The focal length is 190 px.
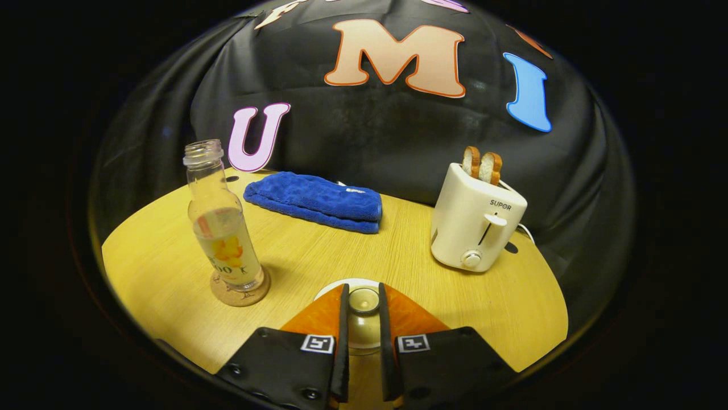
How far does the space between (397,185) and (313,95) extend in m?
0.429

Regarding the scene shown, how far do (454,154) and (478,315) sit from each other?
44.7 centimetres

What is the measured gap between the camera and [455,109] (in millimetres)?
377

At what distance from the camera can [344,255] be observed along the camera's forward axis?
11.66 inches

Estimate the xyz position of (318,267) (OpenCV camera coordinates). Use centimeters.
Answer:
(-7.1, 10.0, 26.2)

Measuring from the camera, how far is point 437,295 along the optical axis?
9.02 inches

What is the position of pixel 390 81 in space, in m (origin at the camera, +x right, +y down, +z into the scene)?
(0.070, -0.400, 0.377)

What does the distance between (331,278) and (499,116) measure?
593 mm

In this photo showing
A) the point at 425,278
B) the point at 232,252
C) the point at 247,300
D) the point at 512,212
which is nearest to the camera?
the point at 232,252

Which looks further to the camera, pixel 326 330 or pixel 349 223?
pixel 349 223

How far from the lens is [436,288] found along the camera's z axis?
243mm

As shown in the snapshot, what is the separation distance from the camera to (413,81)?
361mm

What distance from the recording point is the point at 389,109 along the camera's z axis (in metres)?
0.434

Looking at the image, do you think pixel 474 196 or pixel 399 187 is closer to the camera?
pixel 474 196

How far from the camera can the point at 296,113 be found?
0.500 meters

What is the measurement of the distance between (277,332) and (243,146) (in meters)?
0.747

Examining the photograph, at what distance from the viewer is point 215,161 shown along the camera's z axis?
115mm

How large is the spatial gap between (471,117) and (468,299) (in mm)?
488

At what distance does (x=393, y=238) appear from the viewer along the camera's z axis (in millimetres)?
359

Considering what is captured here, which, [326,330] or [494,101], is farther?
[494,101]

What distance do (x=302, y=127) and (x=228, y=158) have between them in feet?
1.230

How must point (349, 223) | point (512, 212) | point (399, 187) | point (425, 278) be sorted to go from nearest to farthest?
point (512, 212), point (425, 278), point (349, 223), point (399, 187)

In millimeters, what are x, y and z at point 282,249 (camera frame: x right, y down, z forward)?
(-143, 76, 287)
